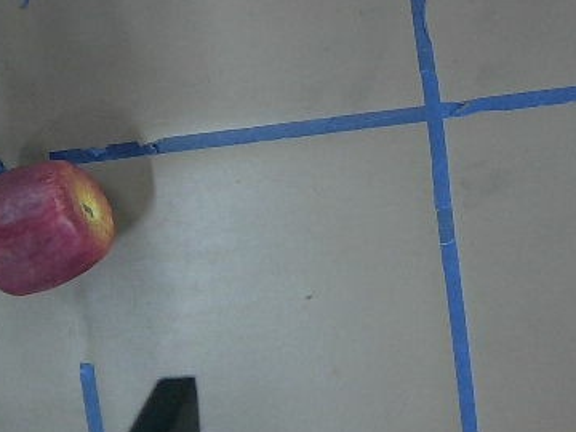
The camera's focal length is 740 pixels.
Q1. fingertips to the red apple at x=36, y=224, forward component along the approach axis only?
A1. 26.1 cm

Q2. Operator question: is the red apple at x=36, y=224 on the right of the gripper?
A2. nope

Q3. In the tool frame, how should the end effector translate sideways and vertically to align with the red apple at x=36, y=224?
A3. left 20.0 cm, down 3.0 cm

